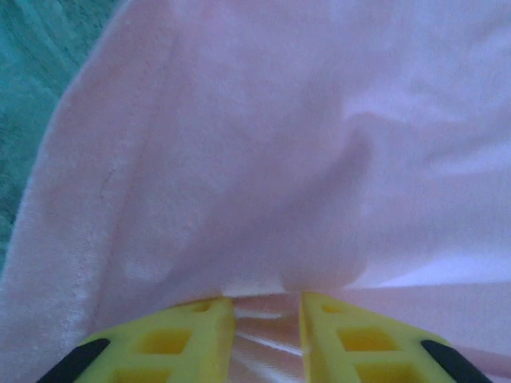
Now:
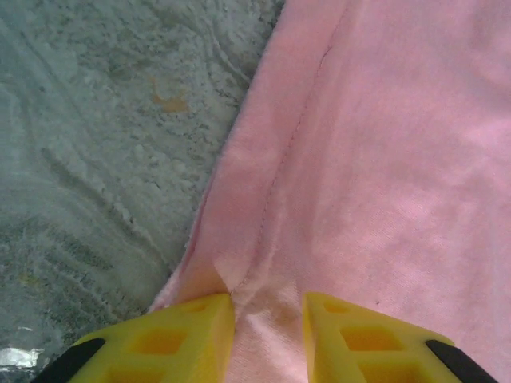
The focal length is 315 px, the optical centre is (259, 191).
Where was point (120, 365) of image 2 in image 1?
on the gripper
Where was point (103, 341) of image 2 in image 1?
on the gripper
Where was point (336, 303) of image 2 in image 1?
on the gripper
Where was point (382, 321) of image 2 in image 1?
on the gripper
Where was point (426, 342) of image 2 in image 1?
on the gripper
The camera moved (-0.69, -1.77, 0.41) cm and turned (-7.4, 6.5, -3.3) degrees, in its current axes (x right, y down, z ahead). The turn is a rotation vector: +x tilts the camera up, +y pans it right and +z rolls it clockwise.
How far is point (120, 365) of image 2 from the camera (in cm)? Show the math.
In image 1: it moves with the camera, so can't triangulate
Depth ≈ 5.8 cm
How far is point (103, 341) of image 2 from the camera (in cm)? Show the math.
In image 1: it moves with the camera, so can't triangulate
Depth ≈ 6.3 cm
